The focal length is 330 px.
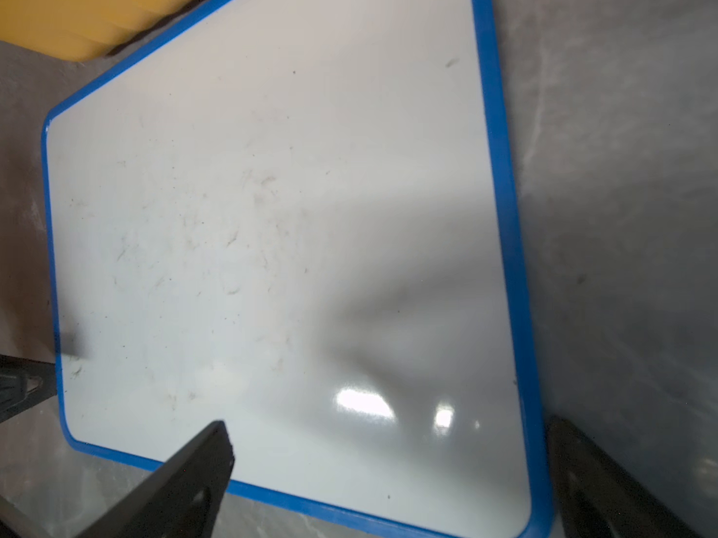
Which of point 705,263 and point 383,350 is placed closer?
point 705,263

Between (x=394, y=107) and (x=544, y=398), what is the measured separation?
0.326 ft

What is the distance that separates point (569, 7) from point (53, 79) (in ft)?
1.02

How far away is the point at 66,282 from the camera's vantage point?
0.784 feet

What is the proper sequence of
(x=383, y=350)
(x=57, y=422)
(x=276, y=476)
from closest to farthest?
(x=383, y=350), (x=276, y=476), (x=57, y=422)

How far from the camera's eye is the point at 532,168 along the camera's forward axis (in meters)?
0.09

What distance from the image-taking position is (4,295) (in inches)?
11.63

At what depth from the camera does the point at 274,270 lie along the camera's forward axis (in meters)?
0.14

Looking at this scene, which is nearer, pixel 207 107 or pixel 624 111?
pixel 624 111

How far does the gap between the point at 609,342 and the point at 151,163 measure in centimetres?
21.7

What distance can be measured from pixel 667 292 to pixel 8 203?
0.41 meters

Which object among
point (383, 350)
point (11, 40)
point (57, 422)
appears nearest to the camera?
point (383, 350)

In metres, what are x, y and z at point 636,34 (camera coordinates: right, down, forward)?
(0.072, -0.057, 0.077)

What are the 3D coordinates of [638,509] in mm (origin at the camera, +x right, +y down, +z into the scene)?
(54, 43, 60)

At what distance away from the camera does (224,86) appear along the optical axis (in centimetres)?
15.3

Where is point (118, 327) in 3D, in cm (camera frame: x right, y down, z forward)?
(-13.9, 3.1, 20.8)

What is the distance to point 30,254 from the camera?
0.27m

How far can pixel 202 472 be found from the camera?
89 mm

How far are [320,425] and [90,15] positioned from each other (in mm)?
206

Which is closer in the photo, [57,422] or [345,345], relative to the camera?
[345,345]

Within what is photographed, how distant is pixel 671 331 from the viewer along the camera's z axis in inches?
3.04

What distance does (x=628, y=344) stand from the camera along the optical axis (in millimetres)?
82
